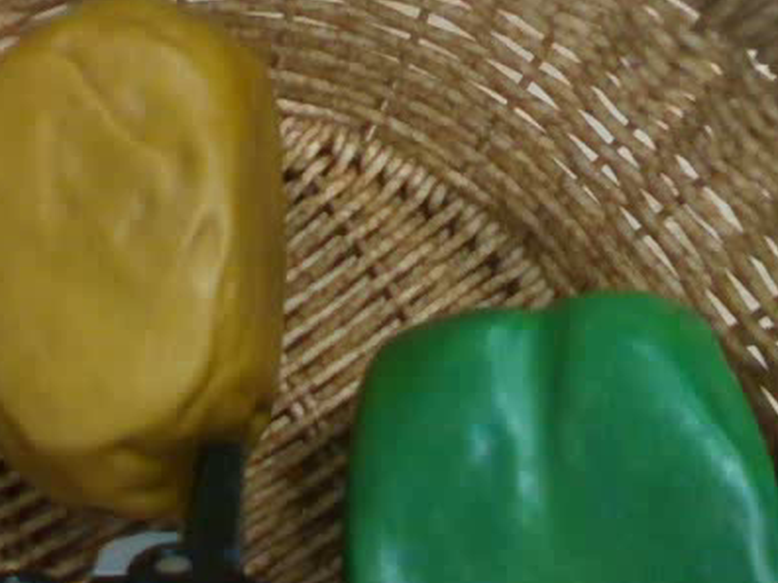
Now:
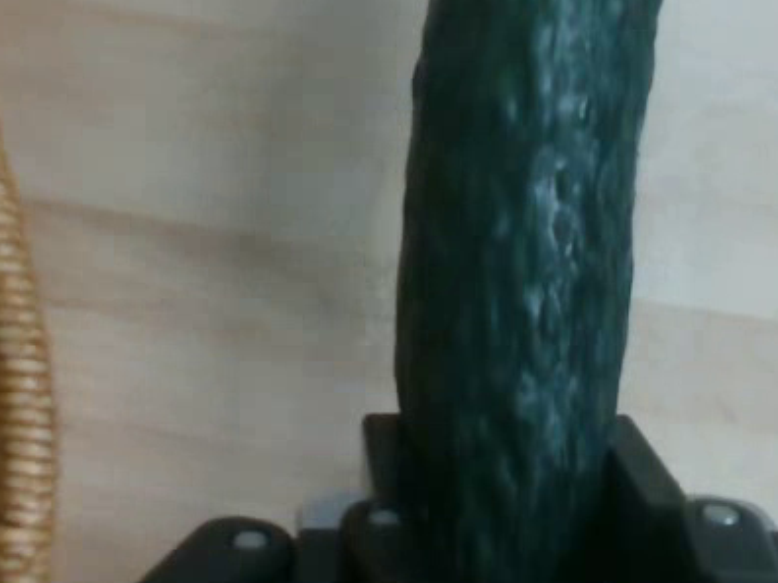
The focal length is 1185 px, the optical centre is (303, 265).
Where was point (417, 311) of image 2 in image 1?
out of view
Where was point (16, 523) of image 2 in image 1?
out of view
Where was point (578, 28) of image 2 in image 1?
out of view
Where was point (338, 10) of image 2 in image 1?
out of view
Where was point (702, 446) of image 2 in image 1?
out of view
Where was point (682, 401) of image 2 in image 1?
out of view
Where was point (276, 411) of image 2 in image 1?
out of view
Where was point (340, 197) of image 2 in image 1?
out of view
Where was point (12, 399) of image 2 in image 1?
out of view
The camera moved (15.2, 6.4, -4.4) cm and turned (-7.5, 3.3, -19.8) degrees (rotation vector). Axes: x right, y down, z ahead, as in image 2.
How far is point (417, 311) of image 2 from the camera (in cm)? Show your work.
Match in image 1: out of view, so can't triangulate
Estimated depth ≈ 16.0 cm
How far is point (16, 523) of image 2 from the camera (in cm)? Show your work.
Match in image 1: out of view, so can't triangulate
Estimated depth ≈ 19.3 cm
